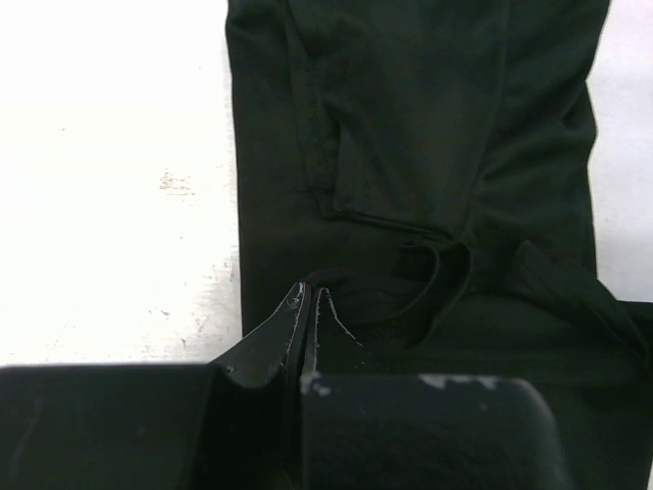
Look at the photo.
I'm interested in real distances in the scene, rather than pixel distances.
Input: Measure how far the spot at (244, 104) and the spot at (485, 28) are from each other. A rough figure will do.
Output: 16 centimetres
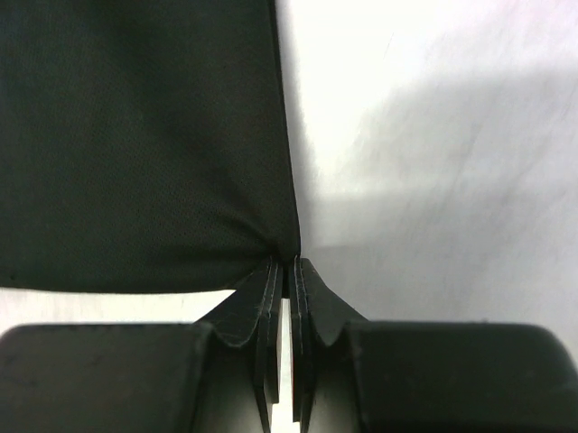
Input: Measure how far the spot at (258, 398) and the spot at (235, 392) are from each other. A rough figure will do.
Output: 1 centimetre
